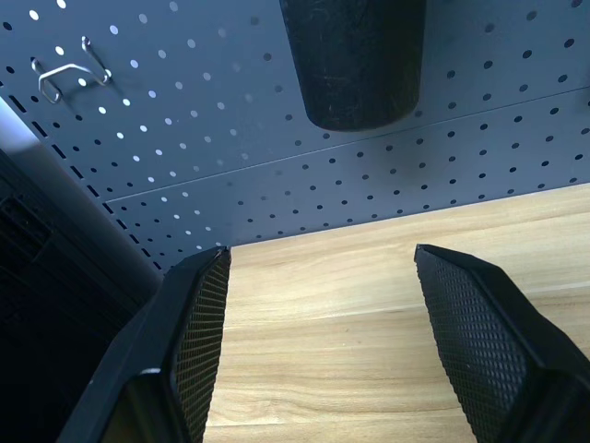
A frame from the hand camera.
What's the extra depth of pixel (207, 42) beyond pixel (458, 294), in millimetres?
187
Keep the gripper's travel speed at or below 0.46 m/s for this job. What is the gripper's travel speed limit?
0.46 m/s
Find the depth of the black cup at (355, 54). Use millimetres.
170
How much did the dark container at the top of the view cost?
Can't tell from the photo.
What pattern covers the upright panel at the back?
It is covered with rows of small round holes.
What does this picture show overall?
Two black gripper fingers reach over a light wood-grain surface, with a blue-grey perforated panel behind it, a dark container in front of the panel and a metal hook at the upper left.
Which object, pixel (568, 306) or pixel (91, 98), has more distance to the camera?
pixel (91, 98)
